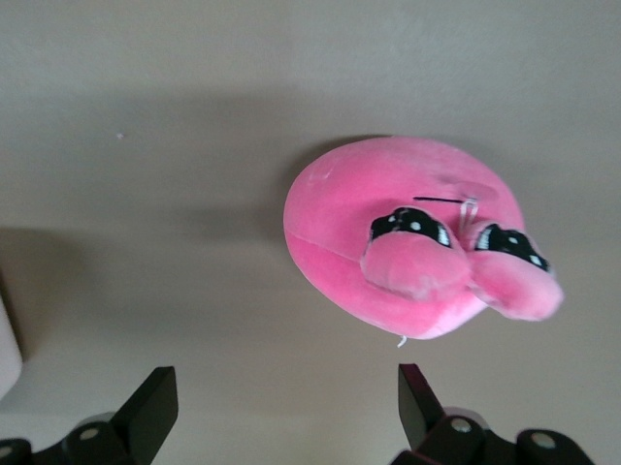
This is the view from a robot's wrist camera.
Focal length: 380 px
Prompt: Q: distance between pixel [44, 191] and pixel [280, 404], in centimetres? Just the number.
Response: 35.2

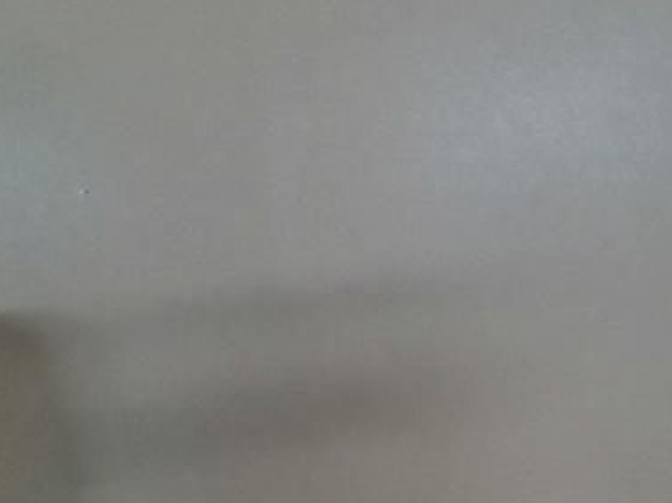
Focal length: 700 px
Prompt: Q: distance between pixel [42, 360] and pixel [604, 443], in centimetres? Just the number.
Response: 50.2

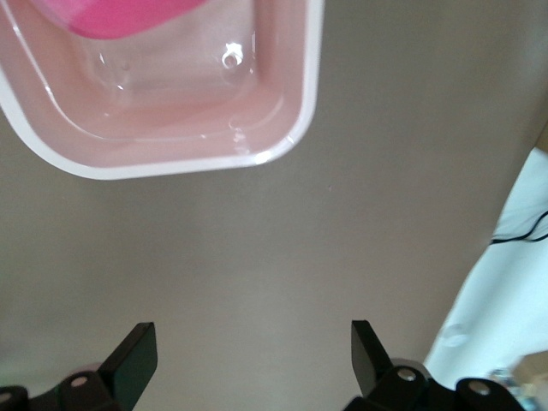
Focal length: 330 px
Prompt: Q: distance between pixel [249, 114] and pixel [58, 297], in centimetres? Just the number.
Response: 43.9

